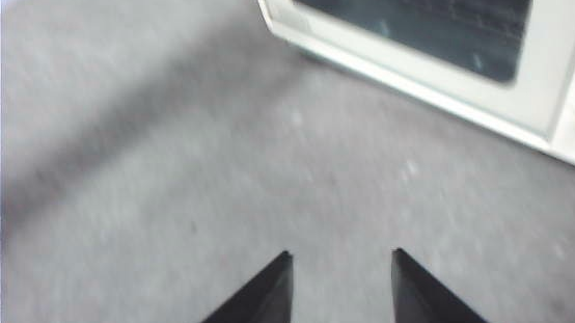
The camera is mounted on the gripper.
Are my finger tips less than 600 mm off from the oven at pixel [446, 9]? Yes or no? yes
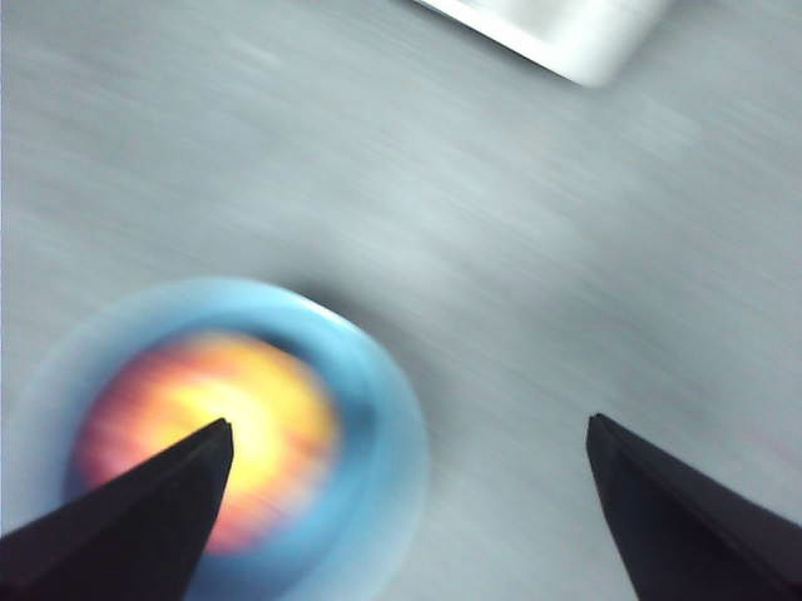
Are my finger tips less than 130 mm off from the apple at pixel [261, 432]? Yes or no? yes
